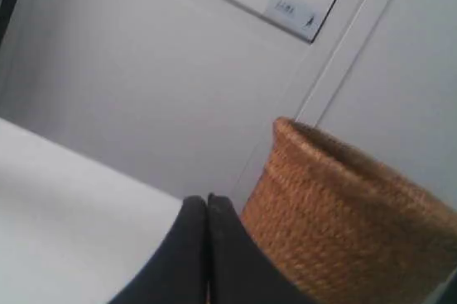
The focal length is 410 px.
[INFO] the straw basket near column 346, row 244 left-right relation to gripper: right
[INFO] forward gap from fingertips along the tool axis to the straw basket near column 346, row 244 (m): 0.197
